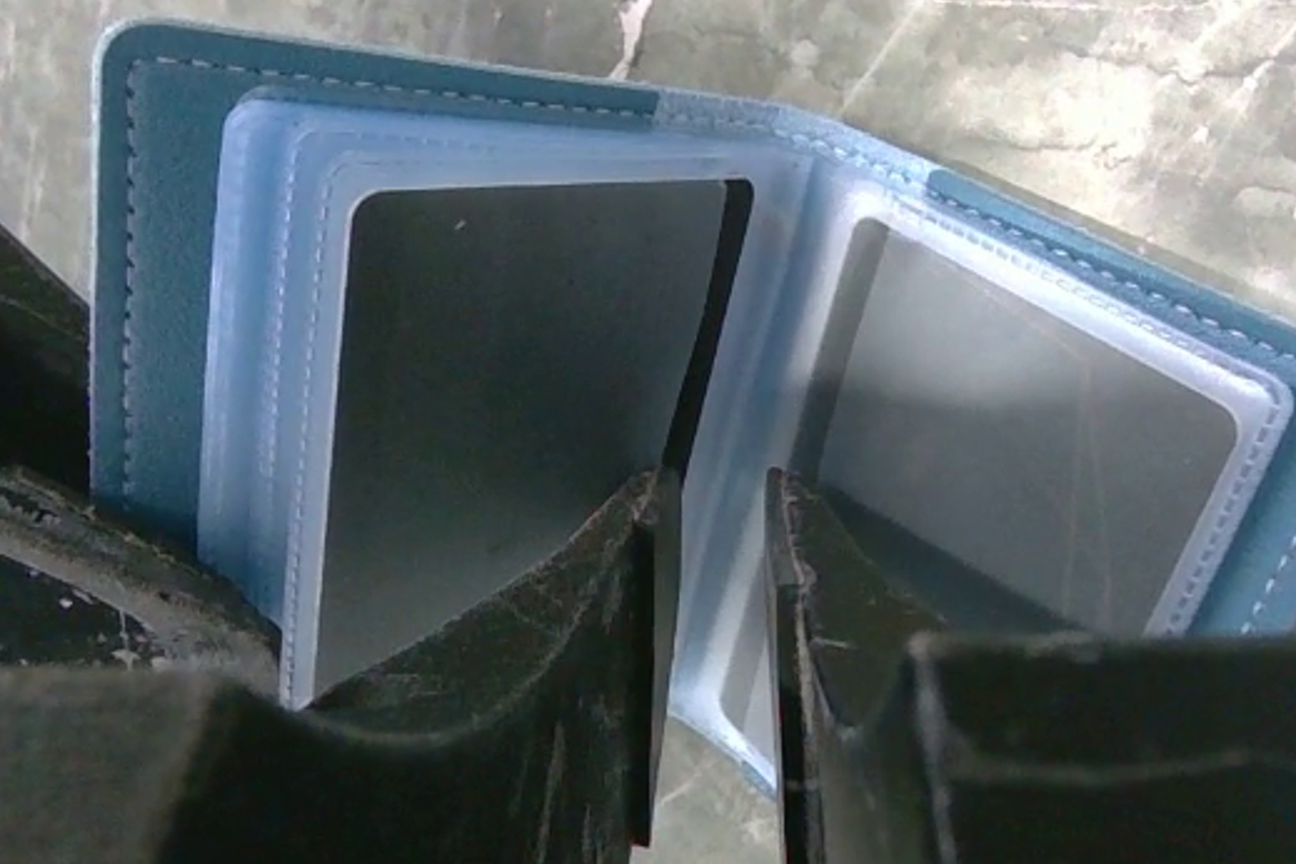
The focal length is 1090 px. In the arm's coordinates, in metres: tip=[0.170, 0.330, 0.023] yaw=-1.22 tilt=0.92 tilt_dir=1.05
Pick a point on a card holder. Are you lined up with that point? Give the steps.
Card holder: at (548, 280)
Spot straight below the gripper: (756, 484)
Gap right in the image ≈ -0.002 m
Gap up in the image ≈ 0.033 m
Image right, in the arm's axes = (cos(yaw), sin(yaw)) = (cos(-1.22), sin(-1.22)) = (0.344, -0.939)
Image up, in the arm's axes = (-sin(yaw), cos(yaw)) = (0.939, 0.344)
Move = gap right · image right + gap up · image up = -0.002 · (0.344, -0.939) + 0.033 · (0.939, 0.344) = (0.030, 0.013) m
Goal = tip + move = (0.170, 0.330) + (0.030, 0.013) = (0.200, 0.343) m
Length of the move = √(0.030² + 0.013²) = 0.033 m
Lined up (within 0.02 m)? 0.033 ≥ 0.02, so no
